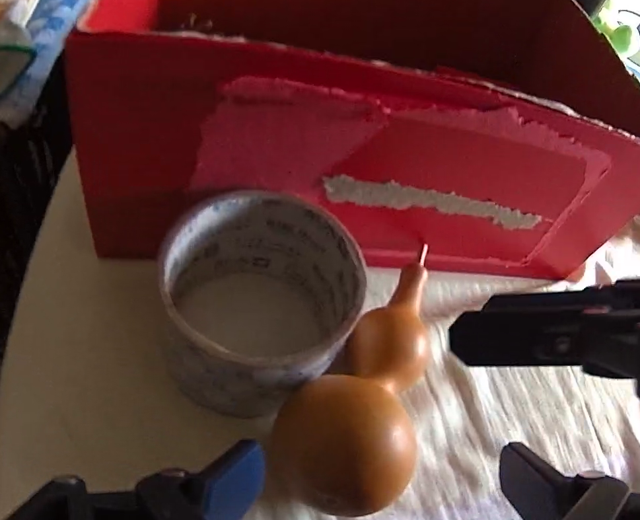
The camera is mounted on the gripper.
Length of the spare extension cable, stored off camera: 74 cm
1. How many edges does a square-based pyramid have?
A square-based pyramid has eight edges.
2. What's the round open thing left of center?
It's a roll of tape or a similar hollow cylinder, with a printed pattern on its inside.
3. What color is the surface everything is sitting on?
It's a pale, off-white surface.
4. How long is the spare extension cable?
74 cm
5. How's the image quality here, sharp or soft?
It's rather soft, with fine detail smeared.
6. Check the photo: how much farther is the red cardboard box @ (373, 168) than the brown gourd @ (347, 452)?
approximately 4.9 centimeters
